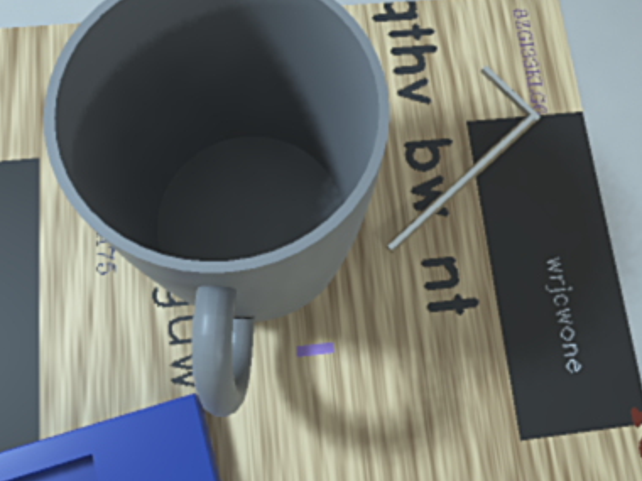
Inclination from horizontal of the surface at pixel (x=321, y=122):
86°
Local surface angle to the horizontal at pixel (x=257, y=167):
0°
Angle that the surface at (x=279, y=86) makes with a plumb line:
4°
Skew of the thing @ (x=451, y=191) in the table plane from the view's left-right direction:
43°
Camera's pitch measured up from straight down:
15°
